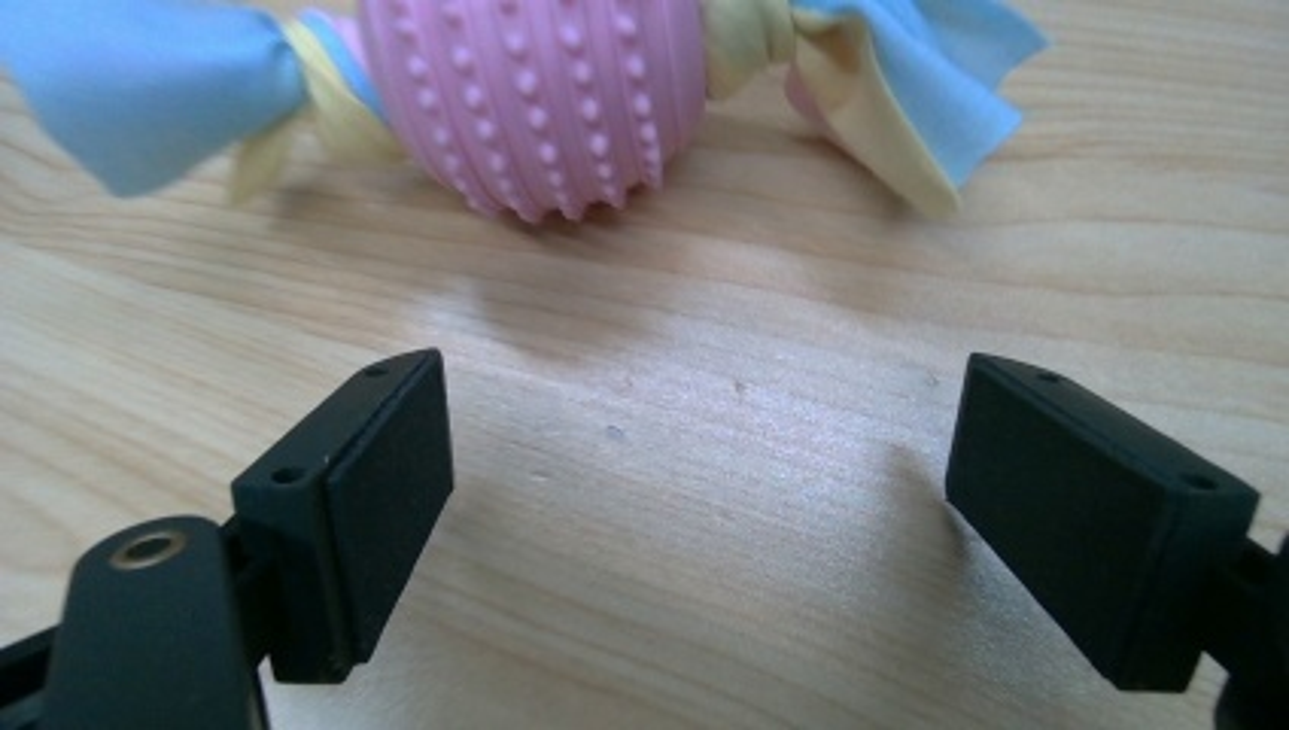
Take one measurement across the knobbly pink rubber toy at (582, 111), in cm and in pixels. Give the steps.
Real span ≈ 4.8 cm
Opposite edges: (387, 111), (700, 111)
Span in pixels = 700 - 387 = 313 px
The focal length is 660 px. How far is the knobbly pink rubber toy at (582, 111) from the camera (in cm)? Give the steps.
Distance from the camera = focal length * real span / span in pixels = 660 * 4.8 / 313 = 10.1 cm
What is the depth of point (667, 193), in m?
0.131
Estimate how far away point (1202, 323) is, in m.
0.117
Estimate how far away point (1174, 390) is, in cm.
11.2
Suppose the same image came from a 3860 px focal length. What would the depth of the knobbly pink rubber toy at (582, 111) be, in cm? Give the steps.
Distance from the camera = focal length * real span / span in pixels = 3860 * 4.8 / 313 = 59.2 cm
